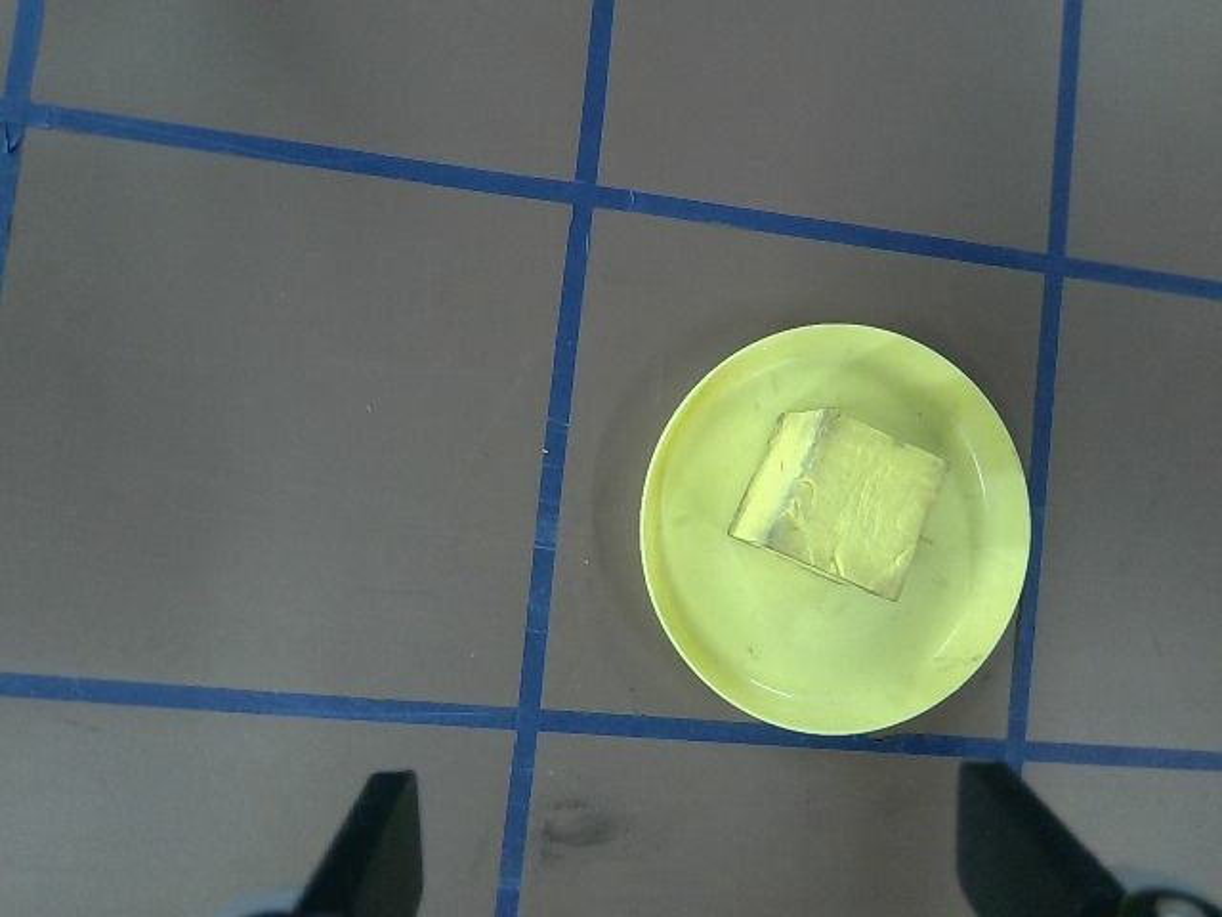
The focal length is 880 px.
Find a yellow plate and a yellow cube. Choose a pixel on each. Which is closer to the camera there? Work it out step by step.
Yellow plate: at (812, 654), depth ≈ 40.8 cm
Yellow cube: at (837, 497), depth ≈ 35.1 cm
Compare the depths: 35.1 < 40.8
Closer to the camera: yellow cube
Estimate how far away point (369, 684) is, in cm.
38.2
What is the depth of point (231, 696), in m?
0.374
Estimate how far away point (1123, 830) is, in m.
0.436
